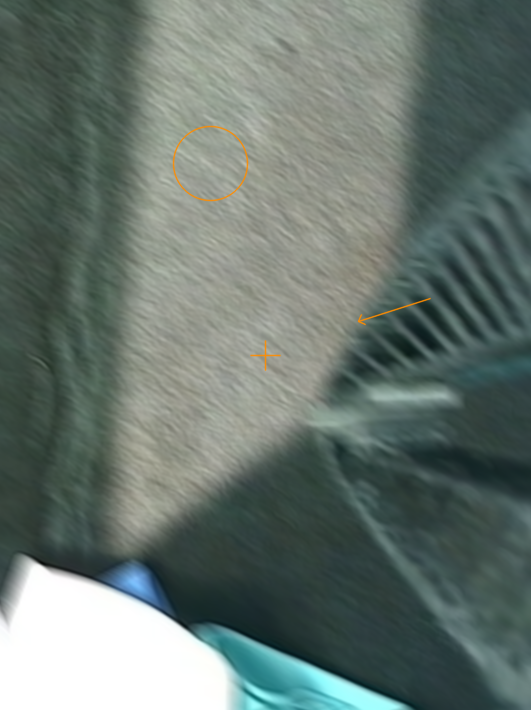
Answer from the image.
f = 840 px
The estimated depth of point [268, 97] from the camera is 235 mm.
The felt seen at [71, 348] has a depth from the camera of 225 mm.
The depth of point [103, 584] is 220 mm.
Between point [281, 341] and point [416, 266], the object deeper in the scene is point [281, 341].
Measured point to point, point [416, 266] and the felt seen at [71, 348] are 135 mm apart.
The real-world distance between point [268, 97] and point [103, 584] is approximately 140 mm.
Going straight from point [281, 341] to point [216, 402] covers 25 mm.
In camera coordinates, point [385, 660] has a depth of 250 mm.
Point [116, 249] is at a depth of 227 mm.
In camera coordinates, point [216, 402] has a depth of 235 mm.
